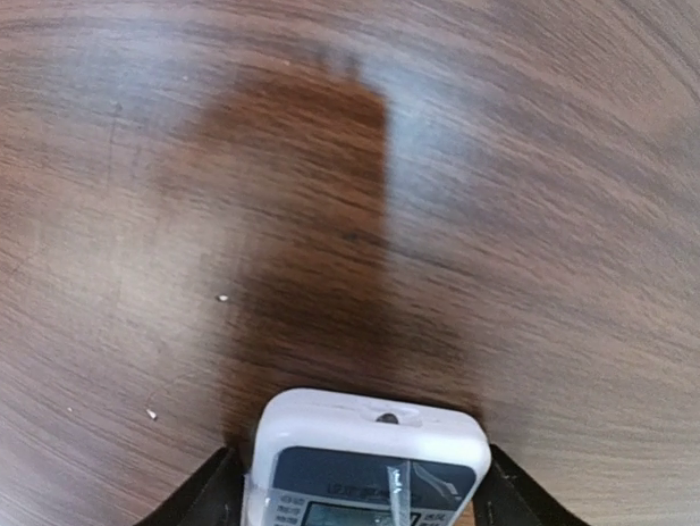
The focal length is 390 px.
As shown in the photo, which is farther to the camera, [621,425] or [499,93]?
[621,425]

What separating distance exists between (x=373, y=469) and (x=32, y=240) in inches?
3.82

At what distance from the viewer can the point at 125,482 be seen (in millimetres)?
96

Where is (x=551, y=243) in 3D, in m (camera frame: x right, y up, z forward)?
(0.045, 0.004, 0.077)

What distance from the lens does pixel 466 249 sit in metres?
0.08

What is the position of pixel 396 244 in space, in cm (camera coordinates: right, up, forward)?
(0.9, 0.4, 7.6)

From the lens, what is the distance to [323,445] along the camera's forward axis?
0.229ft

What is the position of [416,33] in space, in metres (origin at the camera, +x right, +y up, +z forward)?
(0.013, 0.044, 0.064)

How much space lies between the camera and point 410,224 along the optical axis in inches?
2.96

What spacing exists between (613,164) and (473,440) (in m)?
0.07

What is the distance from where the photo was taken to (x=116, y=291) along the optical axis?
7.8 centimetres

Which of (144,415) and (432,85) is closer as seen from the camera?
(432,85)

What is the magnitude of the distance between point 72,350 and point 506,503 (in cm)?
11.2

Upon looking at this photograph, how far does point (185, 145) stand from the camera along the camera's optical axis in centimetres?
6.9

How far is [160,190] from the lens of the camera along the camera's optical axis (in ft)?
0.23

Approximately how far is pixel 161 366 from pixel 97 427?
3.8 centimetres

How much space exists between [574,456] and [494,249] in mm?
79

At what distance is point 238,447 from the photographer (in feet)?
0.30

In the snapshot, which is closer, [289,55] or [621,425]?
[289,55]

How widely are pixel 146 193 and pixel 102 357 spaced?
4.5 cm

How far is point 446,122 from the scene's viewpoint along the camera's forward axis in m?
0.07
